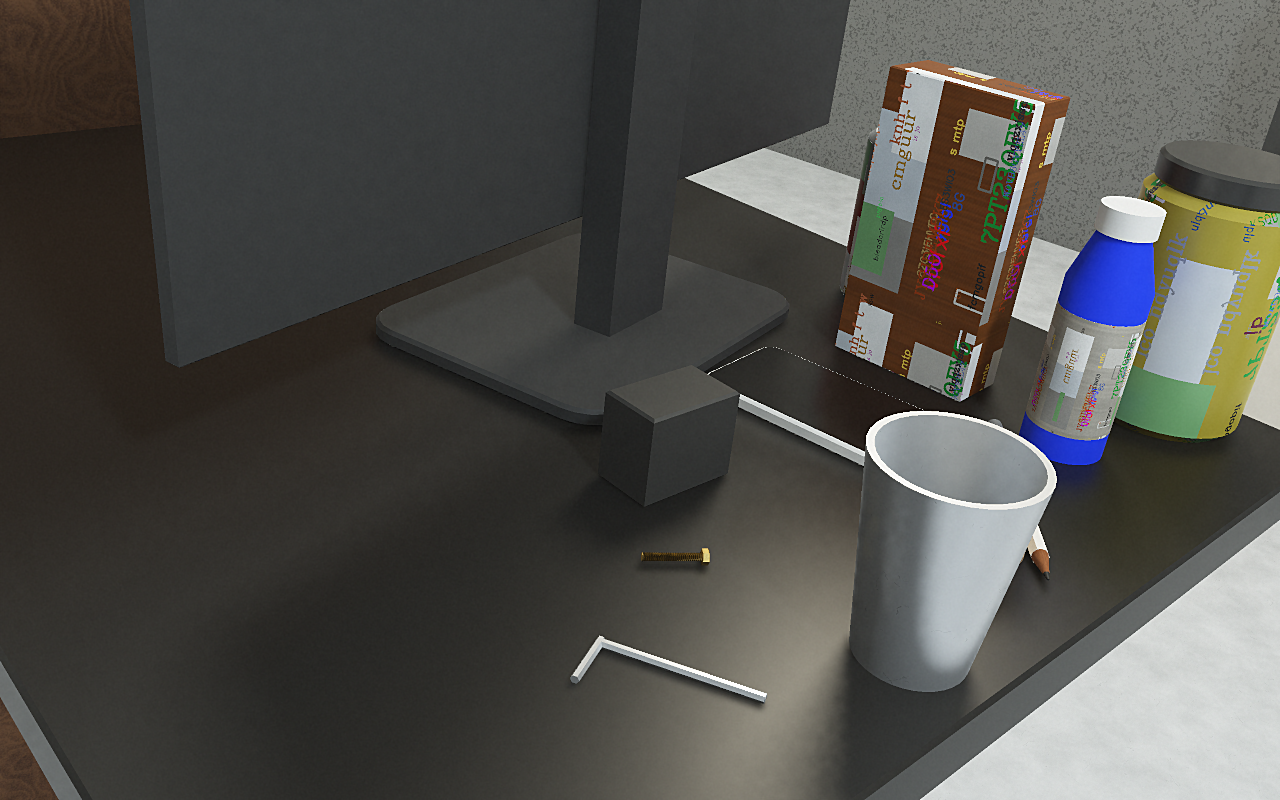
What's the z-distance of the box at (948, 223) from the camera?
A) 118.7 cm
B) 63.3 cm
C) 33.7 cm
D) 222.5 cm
B)
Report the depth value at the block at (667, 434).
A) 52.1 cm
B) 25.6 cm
A)
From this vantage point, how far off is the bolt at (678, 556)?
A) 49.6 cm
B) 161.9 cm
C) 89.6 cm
A)
